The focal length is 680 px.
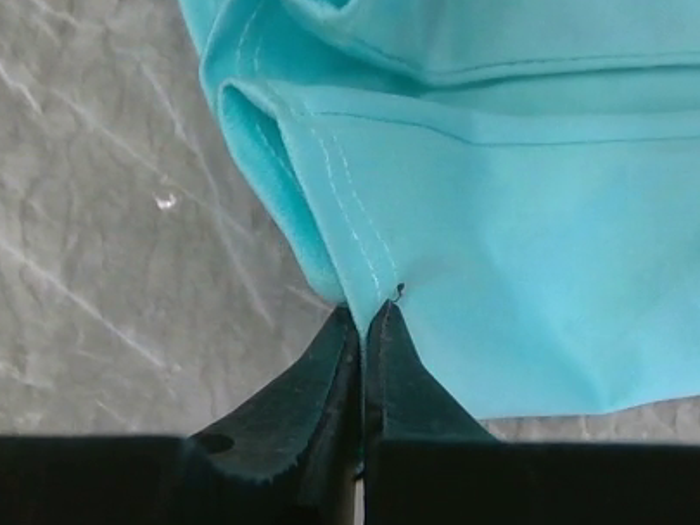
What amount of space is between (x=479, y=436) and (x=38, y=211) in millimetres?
193

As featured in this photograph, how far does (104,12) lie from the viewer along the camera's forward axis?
21.6 cm

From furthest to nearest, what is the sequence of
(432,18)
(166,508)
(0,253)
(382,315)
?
(0,253) > (432,18) > (382,315) > (166,508)

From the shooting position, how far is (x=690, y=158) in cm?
21.2

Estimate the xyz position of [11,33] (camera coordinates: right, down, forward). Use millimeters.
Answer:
(-107, -73, 218)

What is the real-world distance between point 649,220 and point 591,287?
0.094 feet

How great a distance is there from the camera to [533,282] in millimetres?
214

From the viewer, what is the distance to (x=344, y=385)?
101 millimetres

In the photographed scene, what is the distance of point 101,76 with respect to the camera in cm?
22.0

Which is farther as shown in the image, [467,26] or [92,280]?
[92,280]

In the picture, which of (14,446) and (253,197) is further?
(253,197)

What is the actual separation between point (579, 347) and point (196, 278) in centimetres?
12.9

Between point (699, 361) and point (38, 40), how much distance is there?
24.1cm

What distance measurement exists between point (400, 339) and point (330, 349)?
0.043 feet

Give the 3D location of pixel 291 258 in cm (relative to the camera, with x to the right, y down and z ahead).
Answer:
(-1.9, -0.2, 22.8)

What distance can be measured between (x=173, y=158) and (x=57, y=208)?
0.042 m

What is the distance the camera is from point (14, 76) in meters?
0.221

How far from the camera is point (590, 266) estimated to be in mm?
215

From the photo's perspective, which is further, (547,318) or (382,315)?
(547,318)

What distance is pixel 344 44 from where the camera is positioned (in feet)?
0.631

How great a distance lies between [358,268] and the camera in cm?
14.1

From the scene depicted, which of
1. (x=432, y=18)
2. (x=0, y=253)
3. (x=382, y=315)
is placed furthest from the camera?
(x=0, y=253)

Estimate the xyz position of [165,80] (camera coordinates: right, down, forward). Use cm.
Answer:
(-5.9, -5.8, 21.9)
